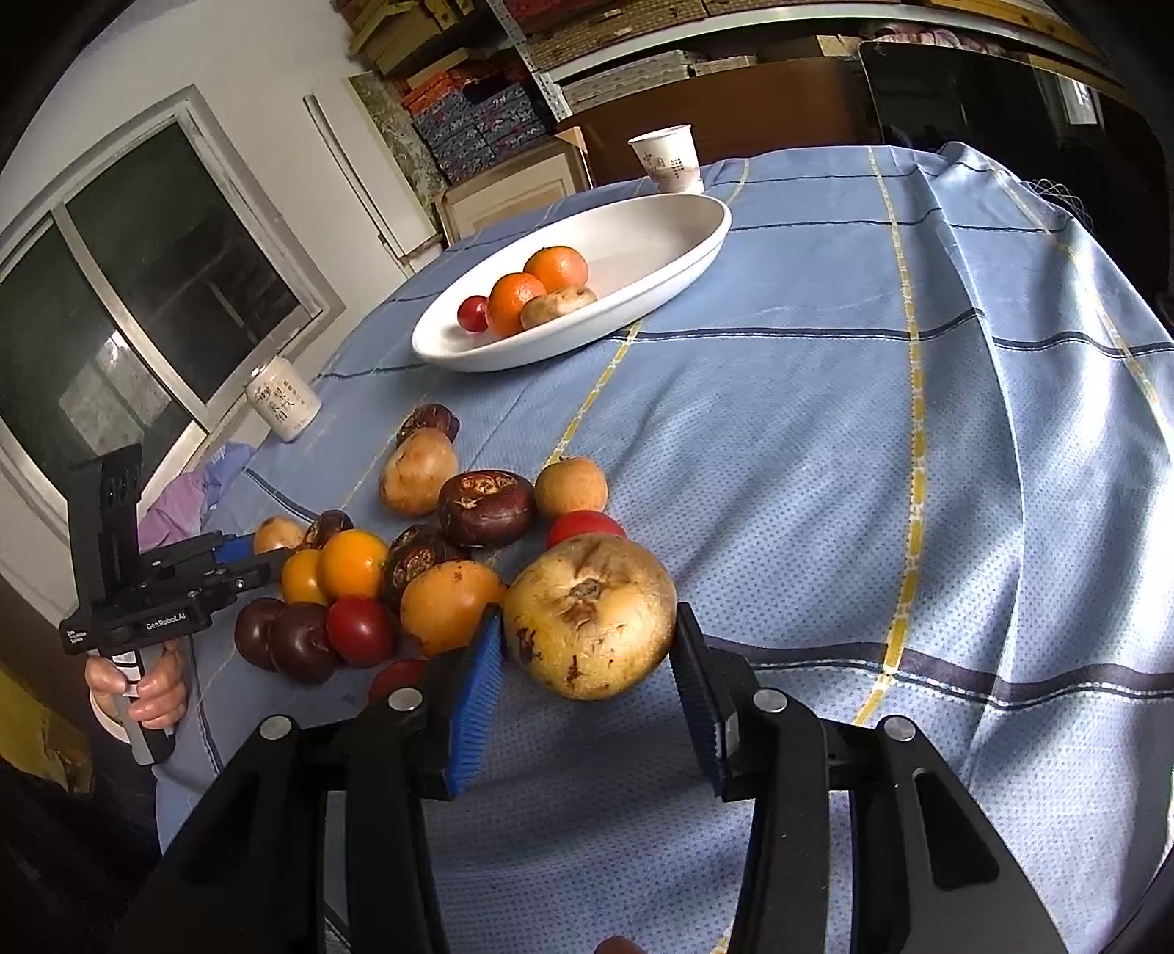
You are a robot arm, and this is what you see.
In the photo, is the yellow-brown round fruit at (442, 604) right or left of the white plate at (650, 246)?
Left.
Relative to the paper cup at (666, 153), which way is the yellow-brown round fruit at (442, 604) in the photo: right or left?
Left.
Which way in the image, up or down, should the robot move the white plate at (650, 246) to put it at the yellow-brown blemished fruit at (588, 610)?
Down.
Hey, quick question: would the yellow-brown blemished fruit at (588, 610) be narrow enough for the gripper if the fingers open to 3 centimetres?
No.
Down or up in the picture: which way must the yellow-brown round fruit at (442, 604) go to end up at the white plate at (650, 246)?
Up.
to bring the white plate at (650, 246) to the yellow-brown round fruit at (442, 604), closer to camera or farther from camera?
Closer.
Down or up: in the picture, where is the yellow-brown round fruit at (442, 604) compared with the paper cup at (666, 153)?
Down.
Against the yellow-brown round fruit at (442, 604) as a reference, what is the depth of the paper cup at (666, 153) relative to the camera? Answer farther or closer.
Farther.
